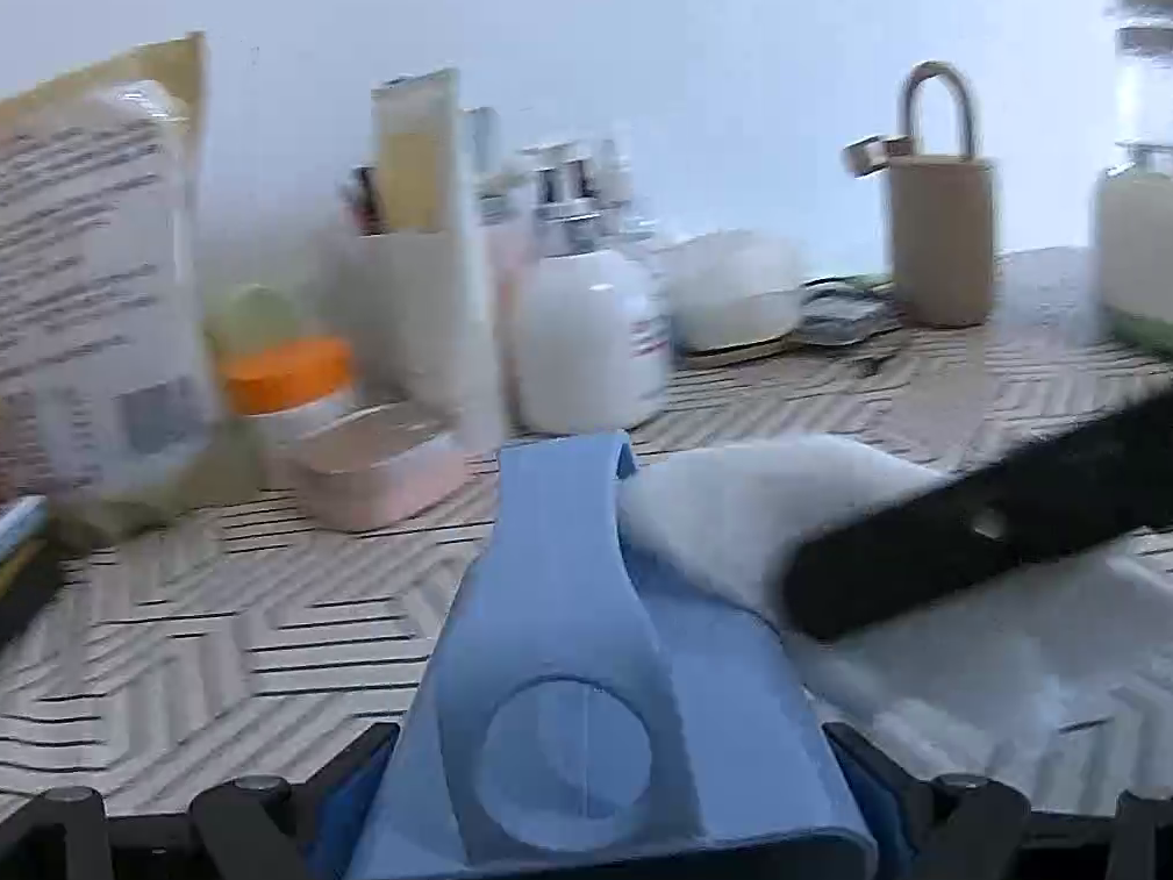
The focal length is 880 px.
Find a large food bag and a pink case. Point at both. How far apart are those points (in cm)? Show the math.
Large food bag: at (61, 285), depth ~ 31.4 cm
Pink case: at (374, 477), depth ~ 33.4 cm
Difference across the image ~ 17.0 cm
Depth difference = 33.4 - 31.4 = 2.0 cm
Straight-line distance = sqrt(difference across the image**2 + depth difference**2) = sqrt(17.0**2 + 2.0**2) = 17.1 cm
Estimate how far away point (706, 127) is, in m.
0.533
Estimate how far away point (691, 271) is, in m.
0.455
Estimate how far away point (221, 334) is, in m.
0.415
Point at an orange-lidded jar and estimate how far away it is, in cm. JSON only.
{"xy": [293, 390], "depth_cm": 37.6}
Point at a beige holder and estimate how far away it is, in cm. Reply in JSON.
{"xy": [944, 227], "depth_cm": 46.5}
